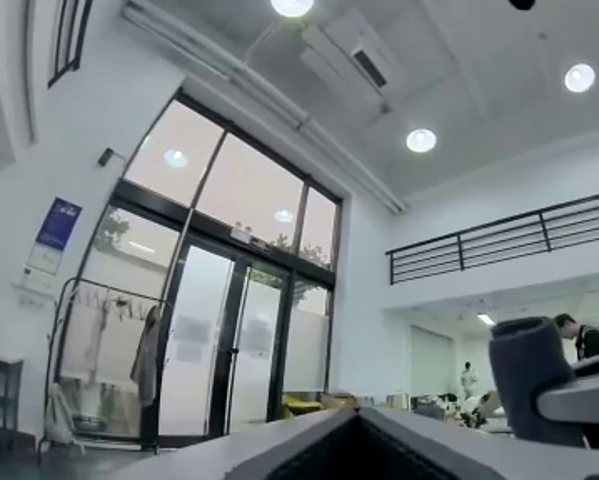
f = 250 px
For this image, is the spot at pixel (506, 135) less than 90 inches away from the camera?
No.

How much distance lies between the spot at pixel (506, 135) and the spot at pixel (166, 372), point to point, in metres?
6.396 metres.

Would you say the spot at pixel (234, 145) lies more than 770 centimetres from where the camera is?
No.

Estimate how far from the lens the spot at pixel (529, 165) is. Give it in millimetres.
3354 millimetres.

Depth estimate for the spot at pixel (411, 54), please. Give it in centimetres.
354.5 centimetres.

